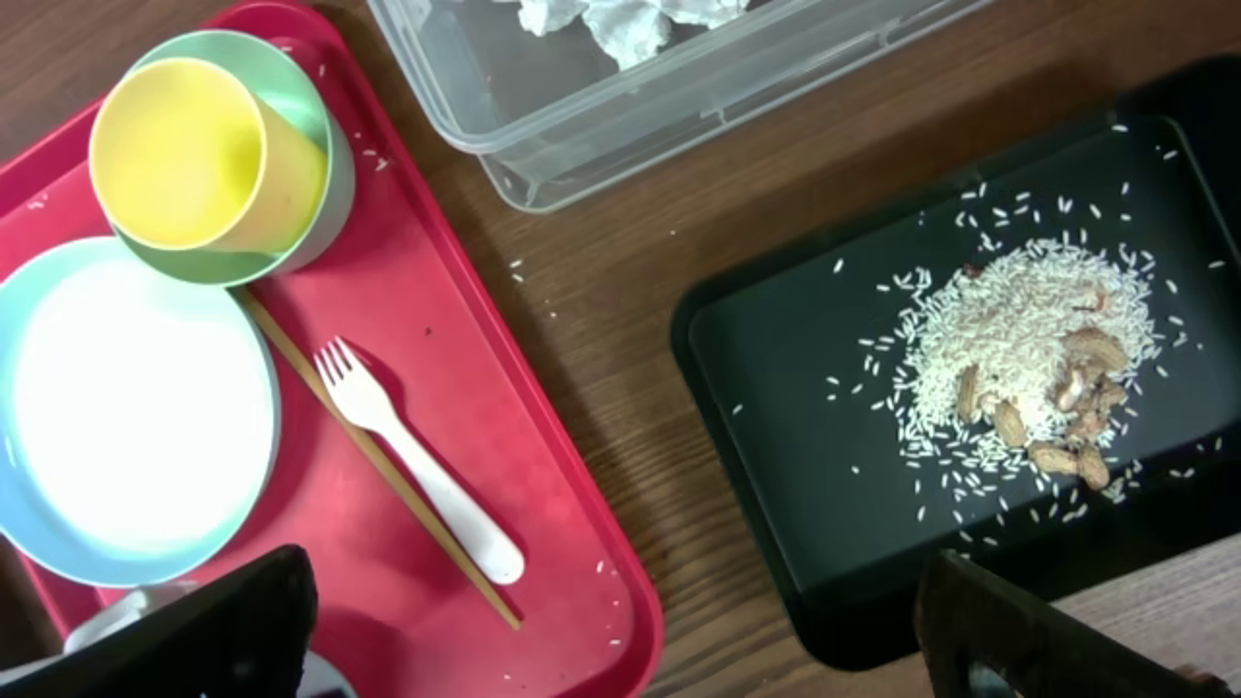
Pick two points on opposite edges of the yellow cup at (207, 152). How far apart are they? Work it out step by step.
Real size ≈ 7.2 cm
Opposite edges: (205, 246), (210, 62)
Size in the image = √((210 - 205)² + (246 - 62)²) = 184 px
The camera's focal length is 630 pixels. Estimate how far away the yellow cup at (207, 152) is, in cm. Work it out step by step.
Distance = focal length × real size / size in the image = 630 × 7.2 / 184 = 24.7 cm
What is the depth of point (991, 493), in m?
0.299
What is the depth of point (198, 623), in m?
0.070
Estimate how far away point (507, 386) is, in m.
0.323
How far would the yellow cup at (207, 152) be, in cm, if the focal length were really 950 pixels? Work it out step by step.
Distance = focal length × real size / size in the image = 950 × 7.2 / 184 = 37.2 cm
